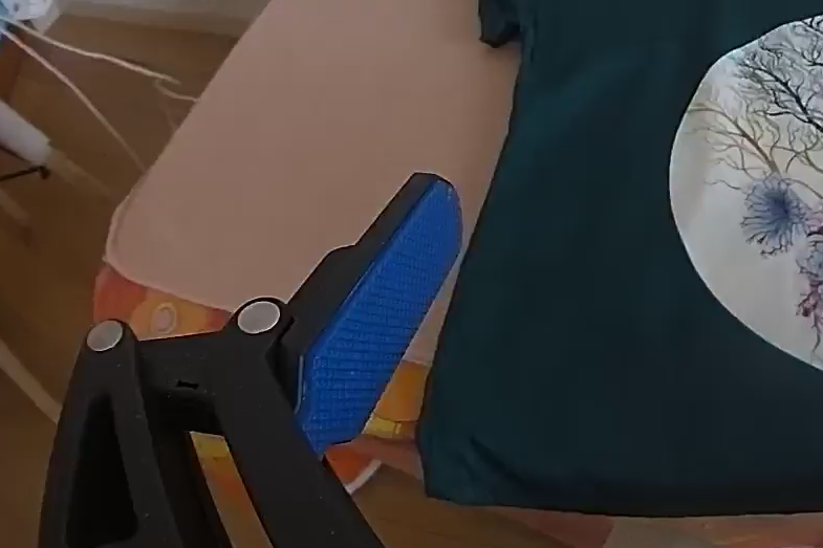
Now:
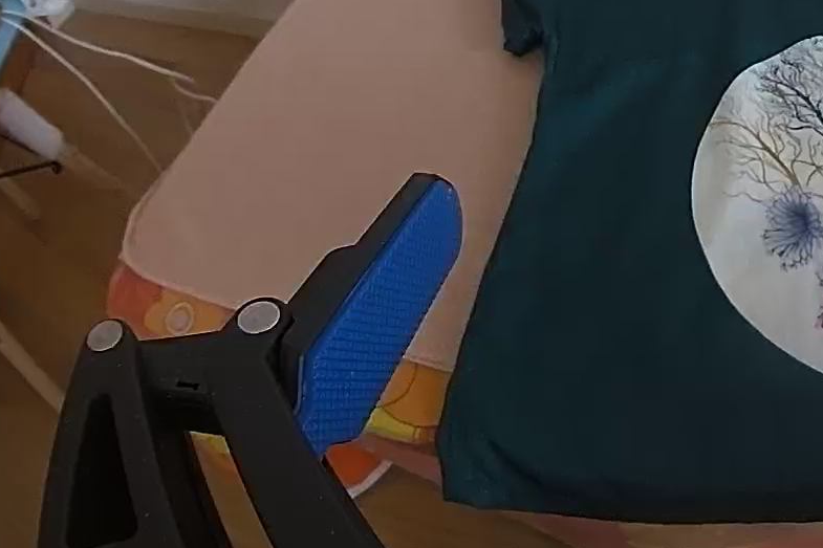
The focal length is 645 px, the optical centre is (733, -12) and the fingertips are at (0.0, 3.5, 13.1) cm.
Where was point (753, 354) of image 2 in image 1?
[735, 345]
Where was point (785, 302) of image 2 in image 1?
[765, 290]
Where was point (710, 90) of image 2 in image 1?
[688, 78]
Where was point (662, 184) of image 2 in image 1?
[639, 174]
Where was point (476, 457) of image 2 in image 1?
[457, 453]
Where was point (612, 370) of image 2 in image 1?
[592, 363]
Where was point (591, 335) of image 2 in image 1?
[570, 328]
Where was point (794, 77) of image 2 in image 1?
[772, 62]
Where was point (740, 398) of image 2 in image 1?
[722, 389]
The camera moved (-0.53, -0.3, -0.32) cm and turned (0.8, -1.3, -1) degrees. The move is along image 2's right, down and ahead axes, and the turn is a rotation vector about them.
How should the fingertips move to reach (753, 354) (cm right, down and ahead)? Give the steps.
Match in image 1: (735, 345)
Lens distortion: too large to triangulate
Estimated depth ~ 24.1 cm
Right of the camera ~ 0.8 cm
Down from the camera ~ 15.5 cm
From the fingertips = (right, down, depth) - fingertips = (0.8, 15.5, 24.1) - (0.0, 3.5, 13.1) = (0.8, 12.0, 11.0) cm
Between the fingers? no
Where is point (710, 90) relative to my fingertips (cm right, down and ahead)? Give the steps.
Match in image 1: (688, 78)
Lens distortion: small
With the camera's turn undone = (688, 78) rotated by (-0.8, 1.3, 1) degrees = (701, 86)
Shift in x = 701 - 710 = -9 px, too small to triangulate
Estimated depth ~ 37.6 cm
Right of the camera = (x - centre x) * depth / focal length = (710 - 733) * 37.6 / 645 = -1.3 cm
Down from the camera = (y - centre y) * depth / focal length = (90 - (-12)) * 37.6 / 645 = 5.9 cm
From the fingertips = (right, down, depth) - fingertips = (-1.3, 5.9, 37.6) - (0.0, 3.5, 13.1) = (-1.3, 2.4, 24.5) cm
Between the fingers? no
